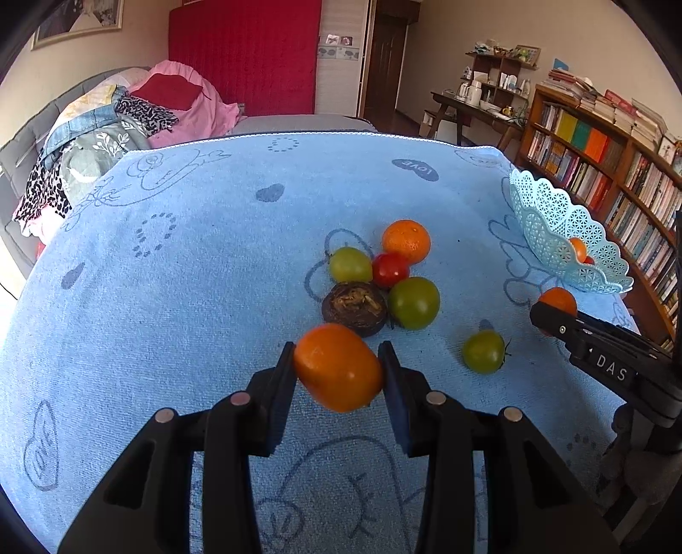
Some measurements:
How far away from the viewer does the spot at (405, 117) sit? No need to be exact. 153 in
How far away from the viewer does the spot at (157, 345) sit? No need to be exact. 6 in
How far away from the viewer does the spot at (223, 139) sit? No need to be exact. 15 in
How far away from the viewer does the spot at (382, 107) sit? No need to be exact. 170 in
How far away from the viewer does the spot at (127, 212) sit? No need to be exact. 9 in
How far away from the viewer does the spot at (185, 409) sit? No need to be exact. 5 in
